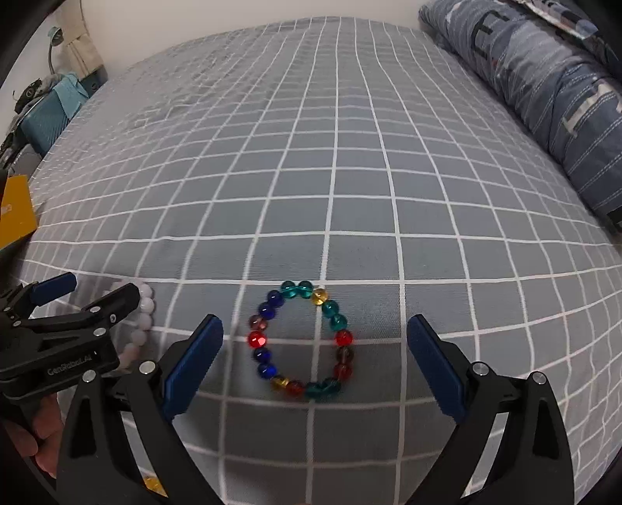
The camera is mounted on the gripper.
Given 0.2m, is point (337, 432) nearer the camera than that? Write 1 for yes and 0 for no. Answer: 1
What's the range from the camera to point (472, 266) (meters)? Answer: About 0.144m.
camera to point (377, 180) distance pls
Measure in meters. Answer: About 0.193m.
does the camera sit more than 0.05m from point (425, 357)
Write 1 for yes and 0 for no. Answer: 1
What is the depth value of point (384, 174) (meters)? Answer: About 0.197m.
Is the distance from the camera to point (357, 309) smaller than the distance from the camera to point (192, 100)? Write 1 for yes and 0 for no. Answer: 1
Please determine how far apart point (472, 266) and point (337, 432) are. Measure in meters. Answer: About 0.138m.
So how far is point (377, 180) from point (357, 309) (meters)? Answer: About 0.114m.
